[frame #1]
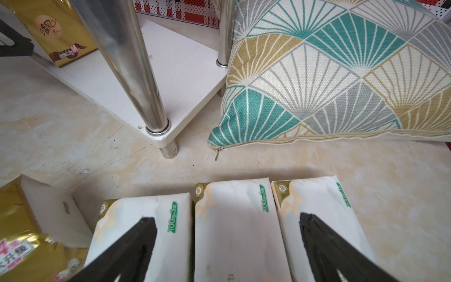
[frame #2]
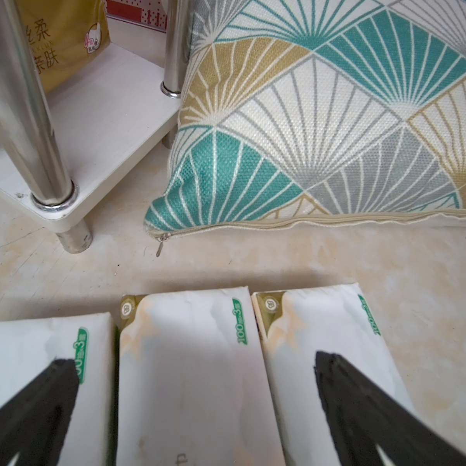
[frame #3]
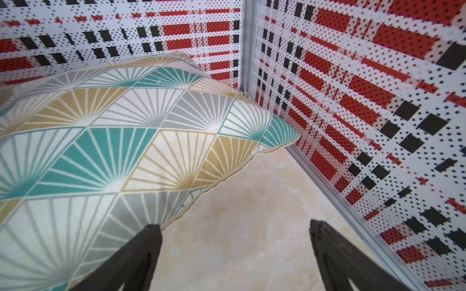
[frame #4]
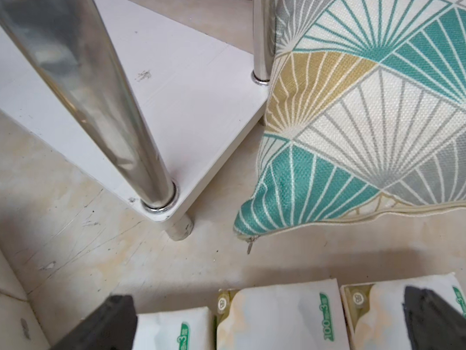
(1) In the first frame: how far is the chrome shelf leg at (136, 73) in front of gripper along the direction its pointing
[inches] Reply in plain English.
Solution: Depth-wise, along the approach, the chrome shelf leg at (136, 73) lies in front of the fingers by 3.1in.
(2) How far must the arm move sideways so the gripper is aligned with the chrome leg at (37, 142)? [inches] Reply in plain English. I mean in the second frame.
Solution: With respect to the gripper tips, the lateral displacement of the chrome leg at (37, 142) is 3.4in left.
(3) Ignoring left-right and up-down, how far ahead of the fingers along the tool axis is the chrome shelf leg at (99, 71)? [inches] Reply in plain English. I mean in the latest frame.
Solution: The forward offset of the chrome shelf leg at (99, 71) from the gripper's fingertips along the gripper's axis is 3.0in.
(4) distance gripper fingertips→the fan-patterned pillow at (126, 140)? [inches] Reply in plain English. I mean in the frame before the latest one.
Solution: The fan-patterned pillow at (126, 140) is located 6.3in from the end effector's fingertips.
